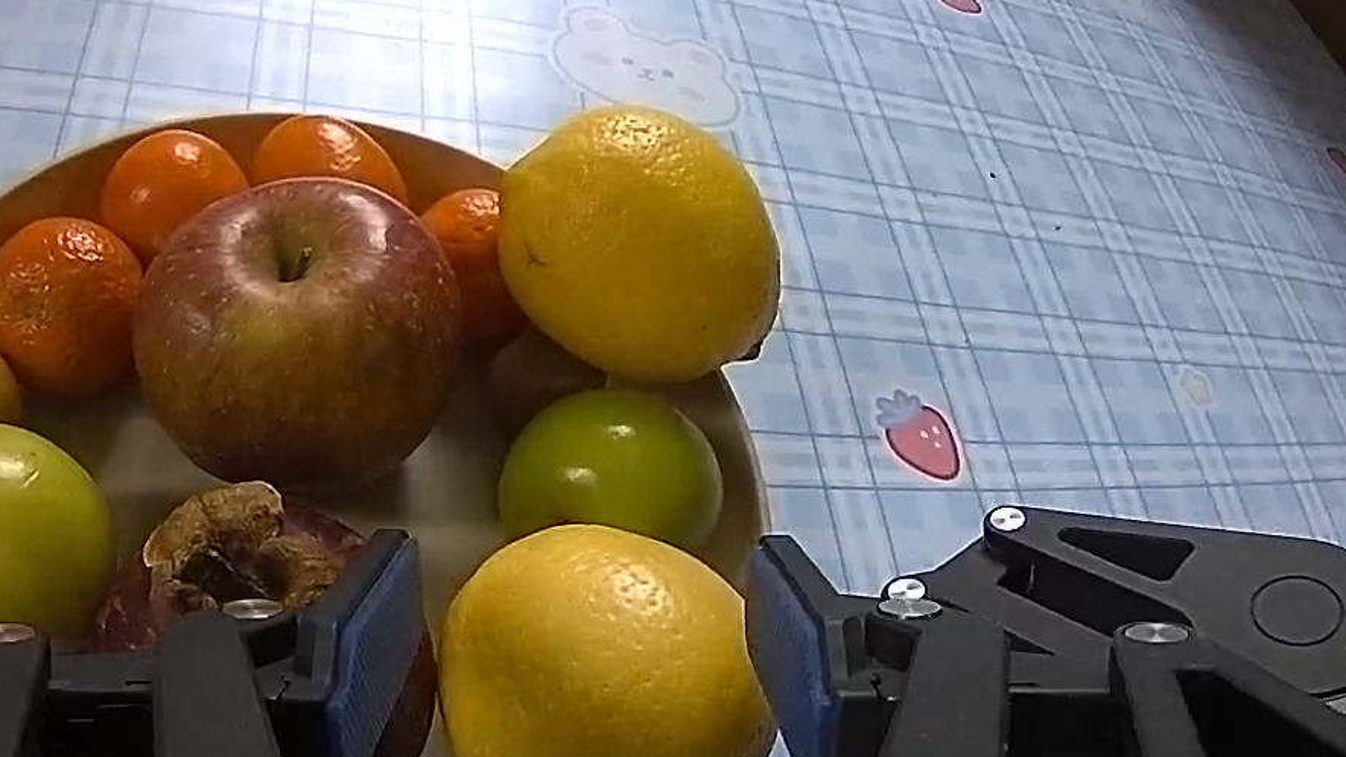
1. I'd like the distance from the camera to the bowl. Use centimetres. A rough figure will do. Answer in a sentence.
The distance between the lens and the bowl is 25 centimetres.
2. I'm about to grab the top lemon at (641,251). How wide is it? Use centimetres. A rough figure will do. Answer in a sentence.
The width of the top lemon at (641,251) is 6 centimetres.
